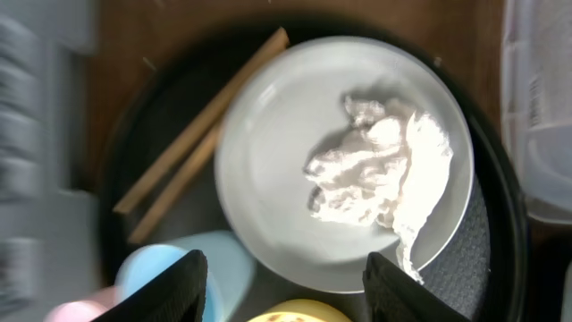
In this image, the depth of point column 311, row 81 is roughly 25.3 centimetres.
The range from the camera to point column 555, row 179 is 19.2 centimetres.
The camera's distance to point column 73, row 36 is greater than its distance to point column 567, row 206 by 13.8 centimetres.
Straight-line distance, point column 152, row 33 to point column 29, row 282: 28.7 centimetres.
